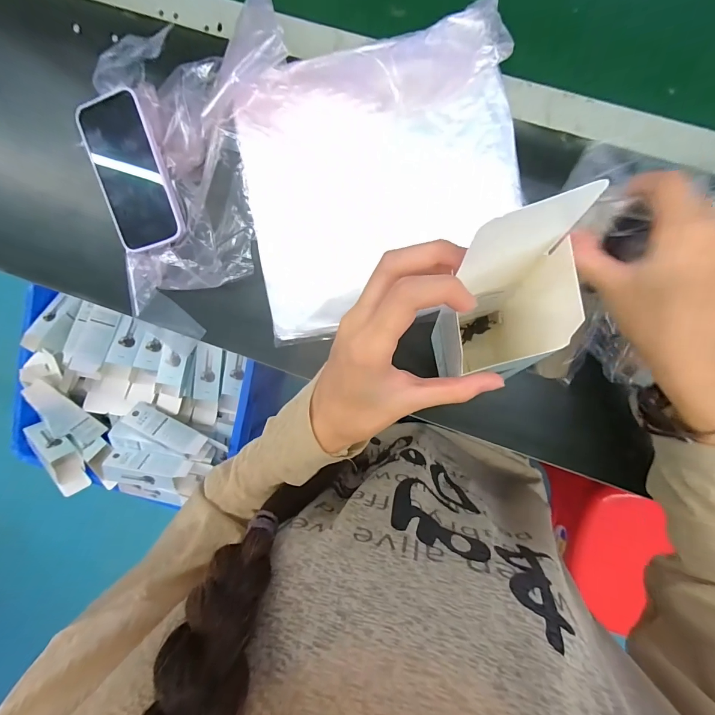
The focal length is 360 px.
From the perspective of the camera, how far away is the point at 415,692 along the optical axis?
0.172m

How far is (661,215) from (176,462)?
3.037 feet

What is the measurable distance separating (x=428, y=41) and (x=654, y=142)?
0.702 ft

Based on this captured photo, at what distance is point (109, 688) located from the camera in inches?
6.88

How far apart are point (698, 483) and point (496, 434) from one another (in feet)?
0.557

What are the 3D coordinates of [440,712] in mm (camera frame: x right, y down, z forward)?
(38, 164, 165)

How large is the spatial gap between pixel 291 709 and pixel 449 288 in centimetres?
21.2

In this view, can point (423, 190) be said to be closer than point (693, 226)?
No

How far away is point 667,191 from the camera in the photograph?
0.747ft

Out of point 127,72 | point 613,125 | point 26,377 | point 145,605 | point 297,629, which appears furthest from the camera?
point 26,377

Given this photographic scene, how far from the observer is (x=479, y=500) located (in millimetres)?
350

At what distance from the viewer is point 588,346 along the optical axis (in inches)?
13.33

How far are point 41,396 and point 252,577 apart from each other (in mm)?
898

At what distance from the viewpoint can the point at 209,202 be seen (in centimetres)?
36.7

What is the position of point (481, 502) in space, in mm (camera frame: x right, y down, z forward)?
(121, 141, 348)

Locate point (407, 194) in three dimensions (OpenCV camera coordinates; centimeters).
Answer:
(4.9, -16.1, 35.2)

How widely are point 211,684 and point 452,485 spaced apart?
25.9 cm

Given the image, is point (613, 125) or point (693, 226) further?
point (613, 125)

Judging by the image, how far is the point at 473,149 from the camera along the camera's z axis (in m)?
0.328

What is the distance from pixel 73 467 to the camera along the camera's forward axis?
918mm

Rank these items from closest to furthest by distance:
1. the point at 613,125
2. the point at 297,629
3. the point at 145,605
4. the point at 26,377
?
the point at 297,629
the point at 145,605
the point at 613,125
the point at 26,377

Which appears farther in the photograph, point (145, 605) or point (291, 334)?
point (291, 334)

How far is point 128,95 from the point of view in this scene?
0.355 m
